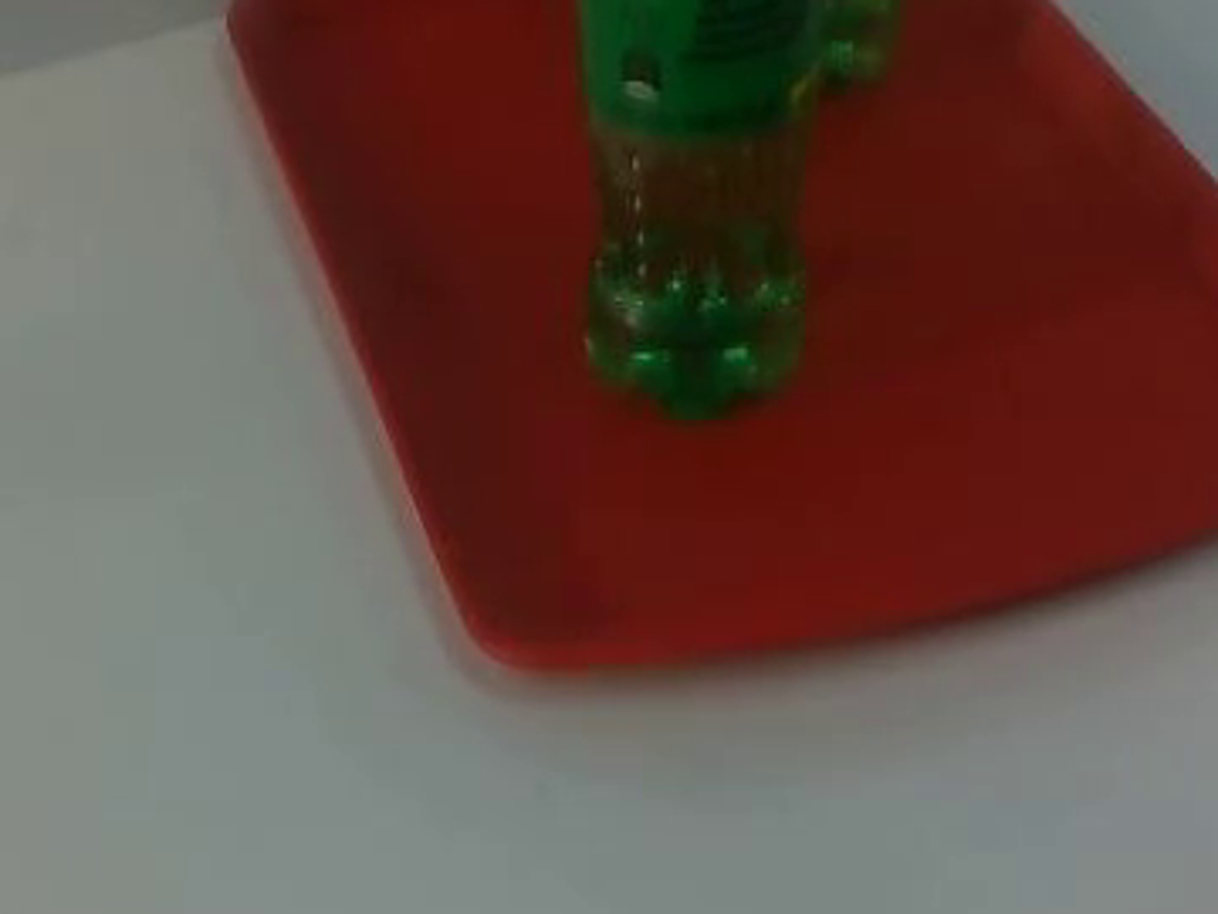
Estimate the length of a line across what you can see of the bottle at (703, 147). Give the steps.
True size ≈ 5.4 cm
Endpoints: (593, 147), (806, 147)
Size in the image = 806 - 593 = 213 px
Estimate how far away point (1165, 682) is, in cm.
51.4
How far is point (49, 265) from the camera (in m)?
0.664
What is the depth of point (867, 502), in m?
0.558
